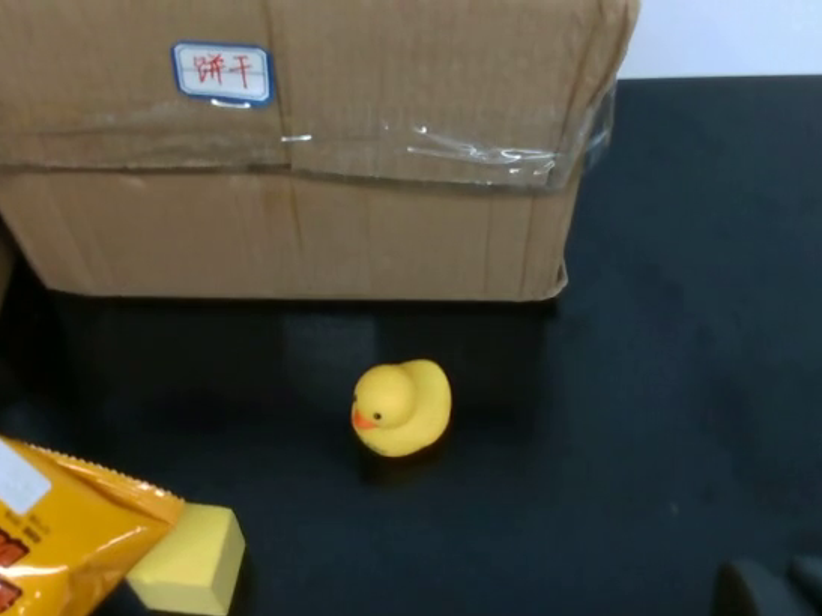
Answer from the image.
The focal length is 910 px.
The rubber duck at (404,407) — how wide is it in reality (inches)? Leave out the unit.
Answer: 2.0
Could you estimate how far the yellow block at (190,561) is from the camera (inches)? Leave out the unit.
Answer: 14.5
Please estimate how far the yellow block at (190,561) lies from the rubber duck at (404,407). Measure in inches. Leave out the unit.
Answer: 4.6
